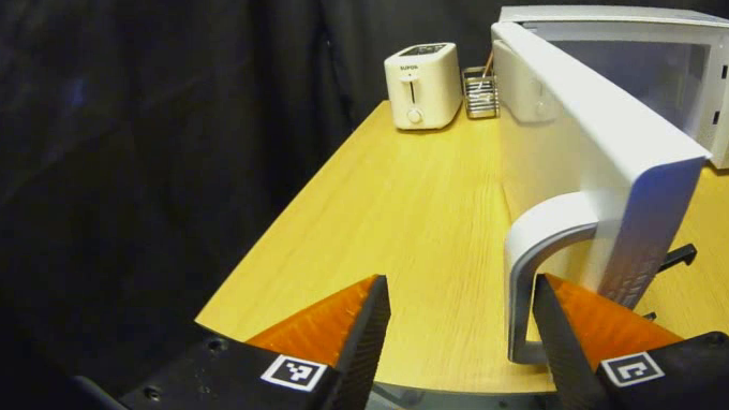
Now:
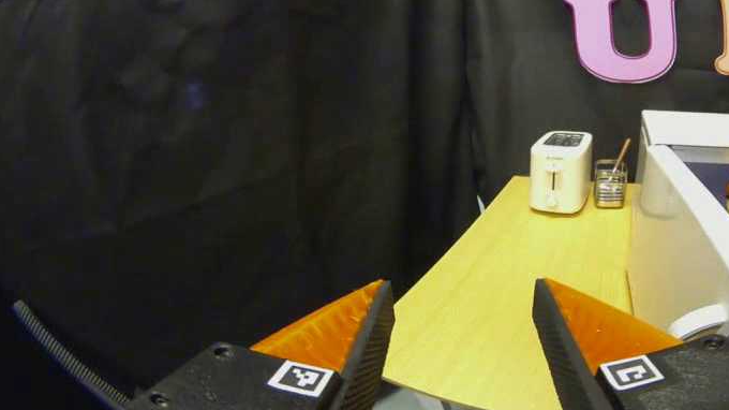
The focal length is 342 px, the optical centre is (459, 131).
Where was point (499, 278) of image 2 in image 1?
[358, 207]
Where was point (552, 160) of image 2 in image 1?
[407, 69]
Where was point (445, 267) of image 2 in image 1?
[301, 202]
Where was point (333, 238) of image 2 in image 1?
[193, 192]
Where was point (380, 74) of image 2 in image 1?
[218, 10]
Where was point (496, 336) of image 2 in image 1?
[355, 270]
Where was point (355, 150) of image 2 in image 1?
[198, 92]
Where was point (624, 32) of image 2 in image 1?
out of view
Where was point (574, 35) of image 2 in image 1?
out of view
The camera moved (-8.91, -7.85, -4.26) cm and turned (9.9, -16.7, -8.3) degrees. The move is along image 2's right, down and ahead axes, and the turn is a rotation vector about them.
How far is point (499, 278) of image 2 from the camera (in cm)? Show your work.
In image 1: (358, 207)
Lens distortion: too large to triangulate
Depth: about 47.3 cm
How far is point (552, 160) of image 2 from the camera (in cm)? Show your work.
In image 1: (407, 69)
Lens distortion: too large to triangulate
Depth: about 64.3 cm
